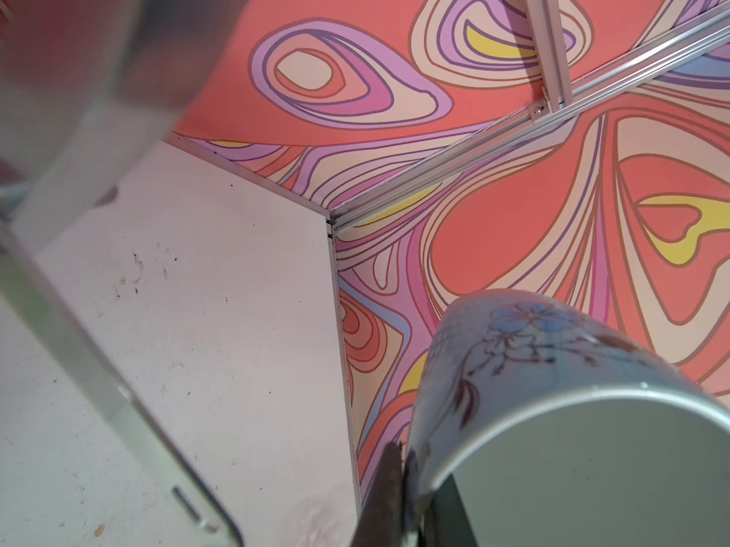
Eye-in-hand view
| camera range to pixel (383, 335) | 634 mm |
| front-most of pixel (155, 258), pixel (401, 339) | Pixel (155, 258) |
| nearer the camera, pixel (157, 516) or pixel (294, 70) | Pixel (157, 516) |
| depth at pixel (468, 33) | 409 mm |
